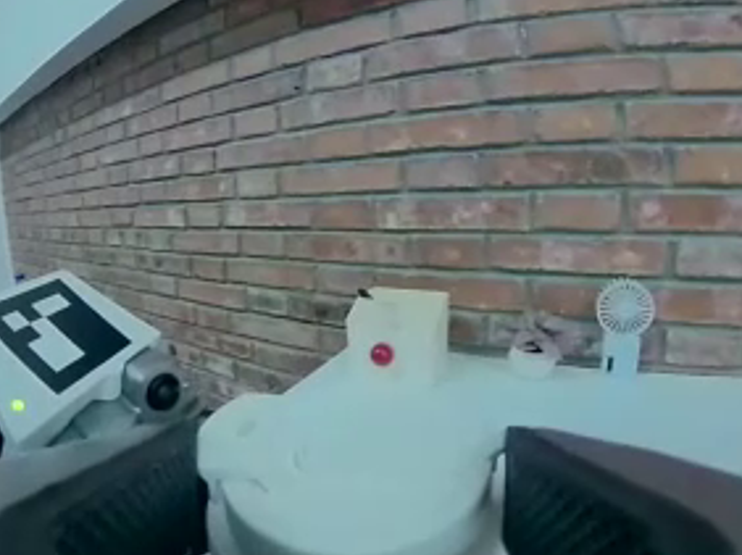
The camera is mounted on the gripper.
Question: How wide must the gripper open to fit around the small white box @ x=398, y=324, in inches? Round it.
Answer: About 5 in, judging by the image.

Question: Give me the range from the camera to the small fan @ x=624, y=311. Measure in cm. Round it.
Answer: Looks like 42 cm.

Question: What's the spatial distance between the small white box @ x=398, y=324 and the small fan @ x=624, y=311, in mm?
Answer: I get 285 mm.

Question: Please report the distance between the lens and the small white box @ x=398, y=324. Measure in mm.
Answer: Depth: 493 mm.

